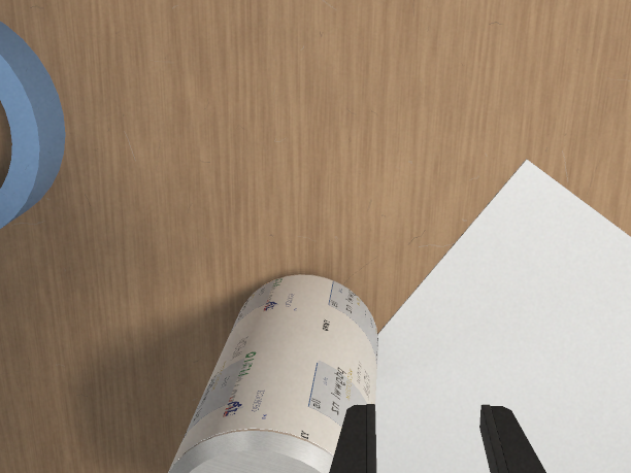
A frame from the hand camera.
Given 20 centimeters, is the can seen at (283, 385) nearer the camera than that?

no

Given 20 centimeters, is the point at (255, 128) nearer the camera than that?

no

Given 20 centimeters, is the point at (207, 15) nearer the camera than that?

no

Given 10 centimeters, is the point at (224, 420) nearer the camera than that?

no

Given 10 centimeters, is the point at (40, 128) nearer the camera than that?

no

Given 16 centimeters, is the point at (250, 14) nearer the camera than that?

no

